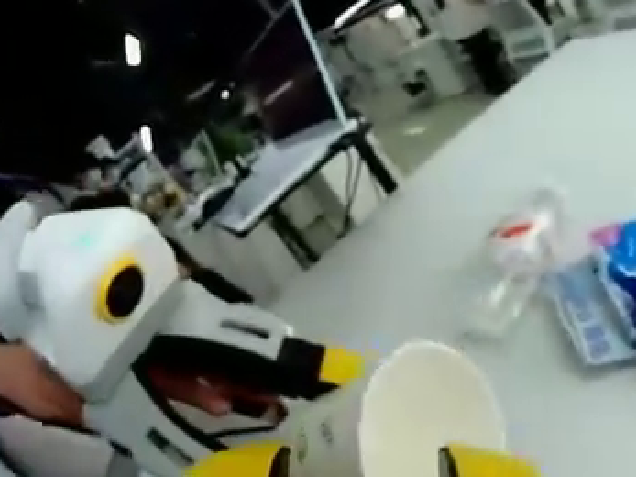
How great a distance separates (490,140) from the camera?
2.060 ft

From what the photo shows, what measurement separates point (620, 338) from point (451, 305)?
0.18 metres

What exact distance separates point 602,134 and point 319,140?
17.93 inches

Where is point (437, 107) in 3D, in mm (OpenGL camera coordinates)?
(1289, 1472, -3988)

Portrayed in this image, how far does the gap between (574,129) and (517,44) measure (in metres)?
2.55

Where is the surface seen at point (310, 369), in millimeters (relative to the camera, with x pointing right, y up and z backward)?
(-4, -62, -177)

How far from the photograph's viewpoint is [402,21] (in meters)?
4.41

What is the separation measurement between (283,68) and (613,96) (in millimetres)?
593

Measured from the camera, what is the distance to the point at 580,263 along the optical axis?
271 millimetres

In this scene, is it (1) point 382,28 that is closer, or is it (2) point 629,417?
(2) point 629,417

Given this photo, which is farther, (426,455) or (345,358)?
(345,358)

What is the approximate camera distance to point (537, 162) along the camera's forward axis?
0.47 metres

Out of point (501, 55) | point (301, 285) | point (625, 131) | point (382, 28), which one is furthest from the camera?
point (382, 28)

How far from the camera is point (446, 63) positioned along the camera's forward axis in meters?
3.64

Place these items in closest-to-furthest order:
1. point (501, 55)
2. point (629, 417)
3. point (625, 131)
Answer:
point (629, 417) → point (625, 131) → point (501, 55)

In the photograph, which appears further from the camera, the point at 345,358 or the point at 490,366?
the point at 490,366

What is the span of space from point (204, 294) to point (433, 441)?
13.7 centimetres

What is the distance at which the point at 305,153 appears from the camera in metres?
0.66

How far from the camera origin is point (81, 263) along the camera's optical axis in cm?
12.3

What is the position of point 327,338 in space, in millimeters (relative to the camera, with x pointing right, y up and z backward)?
(10, -118, -450)

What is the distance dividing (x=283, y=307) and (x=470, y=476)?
524 mm

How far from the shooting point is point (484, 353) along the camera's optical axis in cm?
28.6

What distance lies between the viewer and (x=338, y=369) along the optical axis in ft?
0.59
